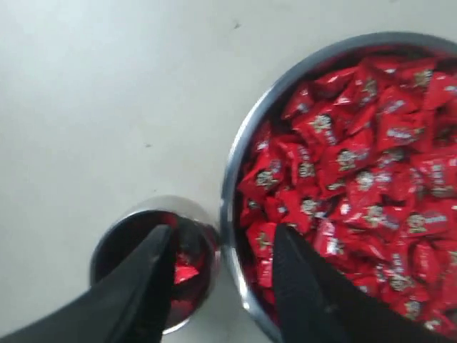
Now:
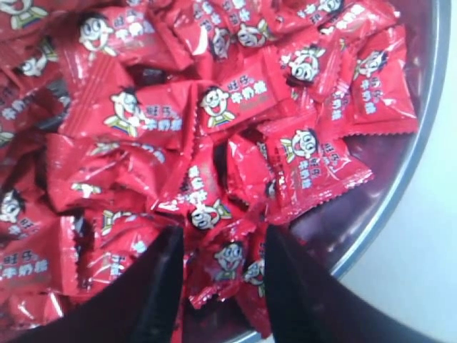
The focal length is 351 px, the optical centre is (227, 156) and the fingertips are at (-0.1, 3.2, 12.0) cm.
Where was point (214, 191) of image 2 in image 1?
[407, 269]
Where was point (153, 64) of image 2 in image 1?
[389, 195]
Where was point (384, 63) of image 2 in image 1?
out of view
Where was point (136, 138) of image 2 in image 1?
[376, 228]
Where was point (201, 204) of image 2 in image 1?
[397, 274]
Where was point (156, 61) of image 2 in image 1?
[390, 194]
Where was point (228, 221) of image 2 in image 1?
[412, 288]
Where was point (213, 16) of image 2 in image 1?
[420, 179]
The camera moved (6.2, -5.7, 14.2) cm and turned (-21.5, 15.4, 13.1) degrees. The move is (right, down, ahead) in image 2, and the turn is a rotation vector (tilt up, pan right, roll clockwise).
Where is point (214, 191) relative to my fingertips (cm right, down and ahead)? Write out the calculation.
Match in image 1: (407, 269)
Lens distortion: small
Corrected for the turn = (407, 269) rotated by (21.5, -15.4, -13.1) degrees = (301, 102)
Shift in y = 102 - 191 = -89 px
Pixels from centre = 102 - 156 = -54 px
Depth = (focal length * move down - pixels from centre * move ahead) / shift = (351 * (-5.7) - (-54) * 14.2) / (-89) = (-2000.7 - (-766.8)) / (-89) = -1233.9 / (-89) = 13.9 cm
Right of the camera = (x - centre x) * depth / focal length = (214 - 227) * 13.9 / 351 = -0.5 cm
Down from the camera = (y - centre y) * depth / focal length = (191 - 156) * 13.9 / 351 = 1.4 cm
Offset = (right, down, depth) - fingertips = (-0.5, 1.4, 13.9) - (-0.1, 3.2, 12.0) = (-0.4, -1.8, 1.9) cm
If I closed now, would that point be between the fingertips? no
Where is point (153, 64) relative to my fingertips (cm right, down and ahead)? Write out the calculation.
Match in image 1: (389, 195)
Lens distortion: small
Corrected for the turn = (389, 195) rotated by (21.5, -15.4, -13.1) degrees = (279, 37)
Shift in x = 279 - 153 = 126 px
Pixels from centre = 279 - 227 = 52 px
Depth = (focal length * move right - pixels from centre * move ahead) / shift = (351 * 6.2 - 52 * 14.2) / 126 = (2176.2 - 738.4) / 126 = 1437.8 / 126 = 11.4 cm
Right of the camera = (x - centre x) * depth / focal length = (153 - 227) * 11.4 / 351 = -2.4 cm
Down from the camera = (y - centre y) * depth / focal length = (64 - 156) * 11.4 / 351 = -3.0 cm
Offset = (right, down, depth) - fingertips = (-2.4, -3.0, 11.4) - (-0.1, 3.2, 12.0) = (-2.3, -6.2, -0.6) cm
If I closed now, would that point be between the fingertips? no
